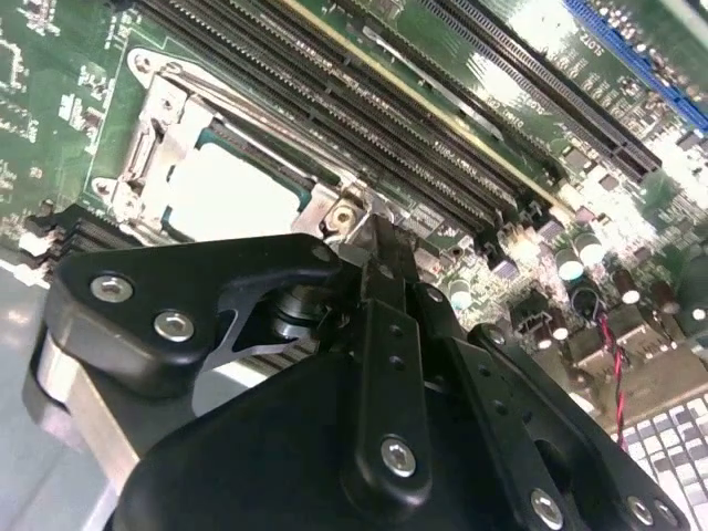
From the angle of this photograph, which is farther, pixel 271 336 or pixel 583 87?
pixel 583 87

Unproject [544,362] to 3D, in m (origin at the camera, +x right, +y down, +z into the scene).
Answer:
(0.084, 0.043, 0.190)

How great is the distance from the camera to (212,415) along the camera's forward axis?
0.210ft

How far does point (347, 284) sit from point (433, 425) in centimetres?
4.6

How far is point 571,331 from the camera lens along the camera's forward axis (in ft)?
0.603

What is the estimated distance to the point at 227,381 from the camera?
0.740 ft

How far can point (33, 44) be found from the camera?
0.141 meters

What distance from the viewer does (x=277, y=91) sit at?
13.8 cm

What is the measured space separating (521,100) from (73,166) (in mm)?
164

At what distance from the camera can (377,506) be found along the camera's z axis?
0.191ft

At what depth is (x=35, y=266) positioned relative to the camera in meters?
0.182

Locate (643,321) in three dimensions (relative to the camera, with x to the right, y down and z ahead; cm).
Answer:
(10.9, 2.2, 16.3)

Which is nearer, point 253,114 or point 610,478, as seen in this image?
point 610,478

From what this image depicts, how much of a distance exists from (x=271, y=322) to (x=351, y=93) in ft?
0.248

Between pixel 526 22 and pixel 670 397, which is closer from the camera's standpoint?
pixel 526 22

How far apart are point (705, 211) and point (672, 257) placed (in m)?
0.020

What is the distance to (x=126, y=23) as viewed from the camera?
0.134 m
